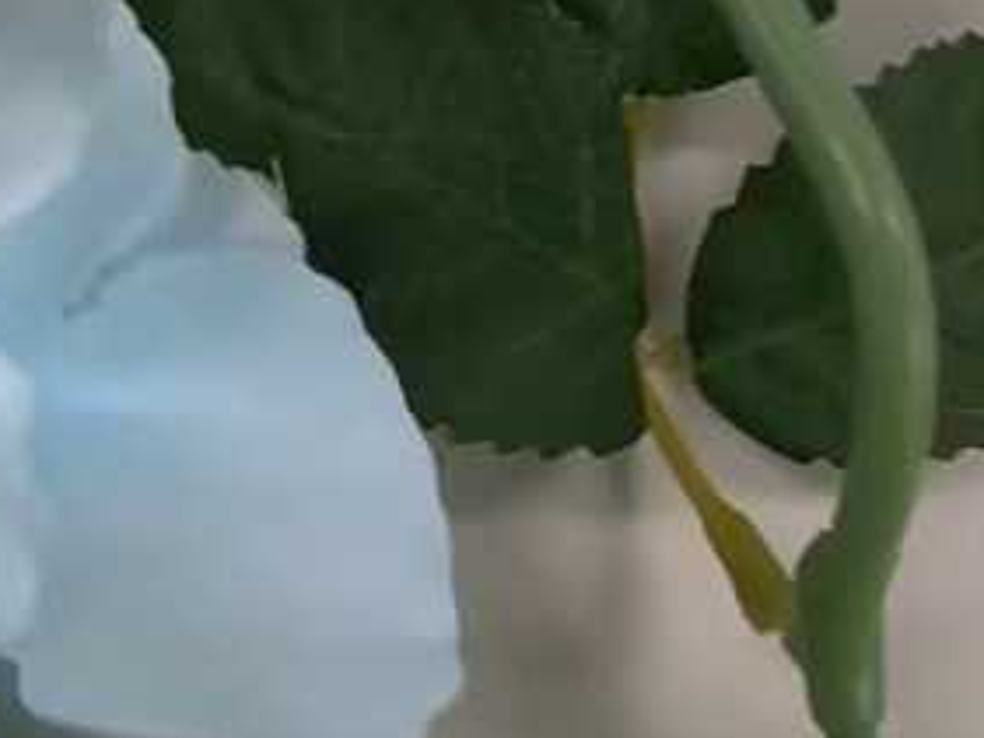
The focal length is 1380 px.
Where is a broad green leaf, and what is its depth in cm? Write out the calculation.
Pixel: (474, 183)
Edge pixels: (309, 233), (566, 22)
Apparent size = sqrt((566 - 309)^2 + (233 - 22)^2) = 333 px
Physical size: about 2.4 cm
Depth = focal length * physical size / apparent size = 1380 * 2.4 / 333 = 9.9 cm
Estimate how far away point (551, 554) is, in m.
0.112
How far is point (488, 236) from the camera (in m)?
0.101
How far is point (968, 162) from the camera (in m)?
0.110
